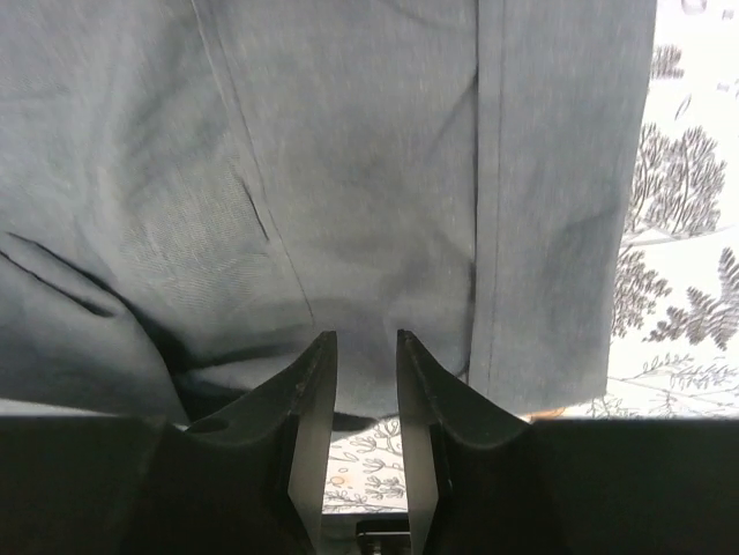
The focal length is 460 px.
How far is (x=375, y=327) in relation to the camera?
207mm

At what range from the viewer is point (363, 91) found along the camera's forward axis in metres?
0.146

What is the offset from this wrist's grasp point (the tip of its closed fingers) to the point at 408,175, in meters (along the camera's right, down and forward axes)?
(0.015, -0.057, 0.013)

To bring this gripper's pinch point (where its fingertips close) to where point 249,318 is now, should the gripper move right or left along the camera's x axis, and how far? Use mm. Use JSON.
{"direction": "left", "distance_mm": 53}

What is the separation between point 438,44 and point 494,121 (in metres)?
0.031

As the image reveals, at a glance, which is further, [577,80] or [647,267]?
[647,267]

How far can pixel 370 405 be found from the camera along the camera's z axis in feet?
0.785

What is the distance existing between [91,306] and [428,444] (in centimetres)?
18.5

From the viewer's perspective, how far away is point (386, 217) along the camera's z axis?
172mm

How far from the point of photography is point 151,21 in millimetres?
133

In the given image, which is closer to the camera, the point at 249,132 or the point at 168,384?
the point at 249,132

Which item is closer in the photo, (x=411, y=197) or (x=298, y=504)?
(x=298, y=504)

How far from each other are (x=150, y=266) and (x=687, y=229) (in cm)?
21.4

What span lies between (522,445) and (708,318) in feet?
0.708

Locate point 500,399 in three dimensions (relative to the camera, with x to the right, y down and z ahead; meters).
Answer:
(0.063, 0.056, 0.219)

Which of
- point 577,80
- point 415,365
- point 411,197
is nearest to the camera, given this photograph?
point 415,365

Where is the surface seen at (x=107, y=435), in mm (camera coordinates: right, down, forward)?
(-19, 11, 33)

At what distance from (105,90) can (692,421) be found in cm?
17.5

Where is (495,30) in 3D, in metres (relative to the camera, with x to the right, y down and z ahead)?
(0.037, -0.075, 0.134)

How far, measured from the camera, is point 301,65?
0.468 feet

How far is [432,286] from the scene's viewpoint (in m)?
0.191

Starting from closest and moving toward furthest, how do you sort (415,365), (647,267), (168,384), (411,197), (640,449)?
(640,449) < (415,365) < (411,197) < (647,267) < (168,384)

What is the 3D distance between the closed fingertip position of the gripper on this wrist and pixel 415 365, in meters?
0.042

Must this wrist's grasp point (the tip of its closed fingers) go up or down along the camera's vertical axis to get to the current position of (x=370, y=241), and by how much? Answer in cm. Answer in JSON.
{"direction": "up", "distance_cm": 3.5}

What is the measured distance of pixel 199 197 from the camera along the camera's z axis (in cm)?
16.8

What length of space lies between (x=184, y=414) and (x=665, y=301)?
237 mm

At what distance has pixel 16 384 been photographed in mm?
205
